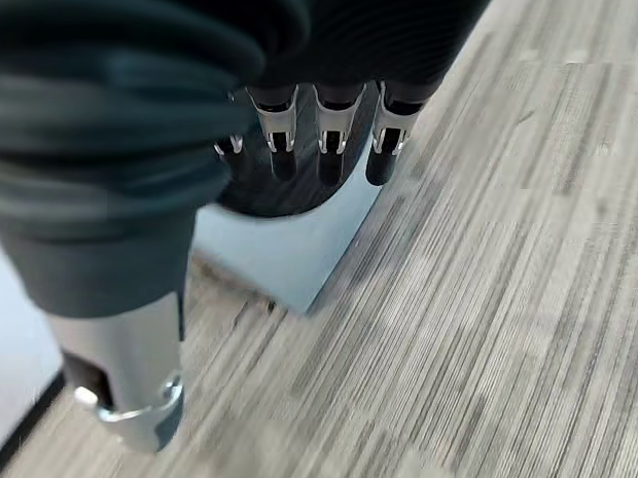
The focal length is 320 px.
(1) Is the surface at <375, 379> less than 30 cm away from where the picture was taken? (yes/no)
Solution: no
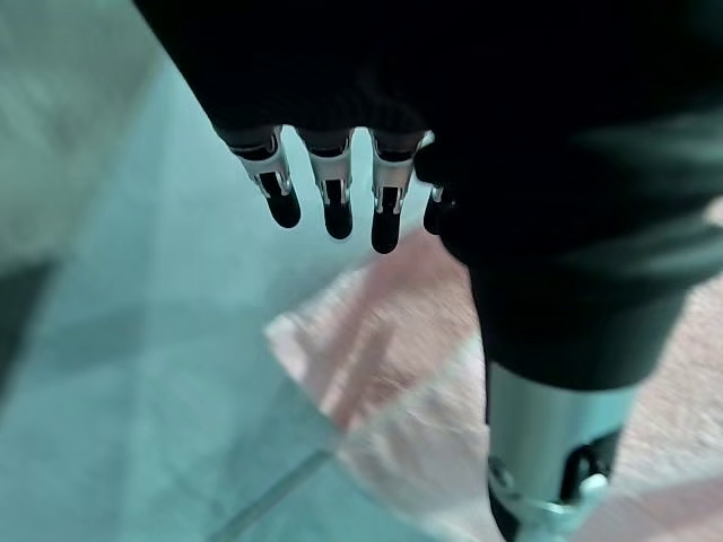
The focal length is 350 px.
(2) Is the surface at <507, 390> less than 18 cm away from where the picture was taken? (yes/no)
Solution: yes
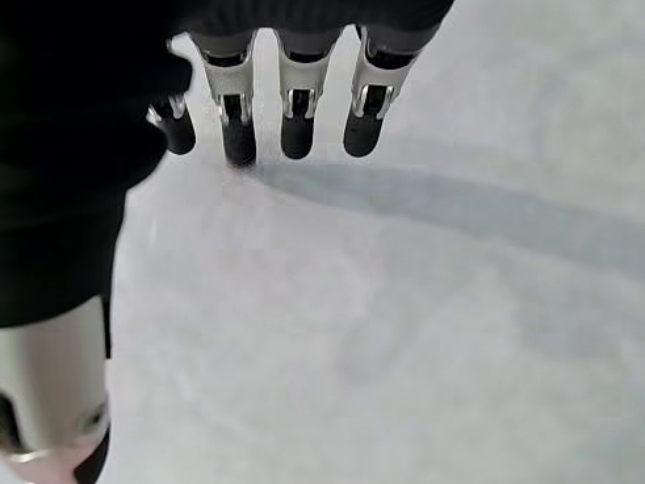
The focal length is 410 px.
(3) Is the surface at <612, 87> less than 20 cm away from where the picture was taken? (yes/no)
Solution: no
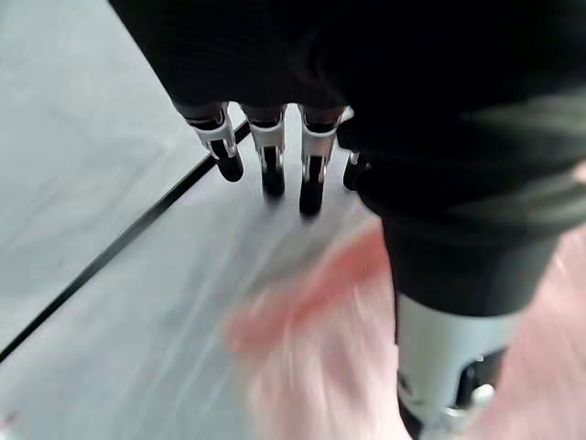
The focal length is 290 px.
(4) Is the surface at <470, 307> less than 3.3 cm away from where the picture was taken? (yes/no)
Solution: no
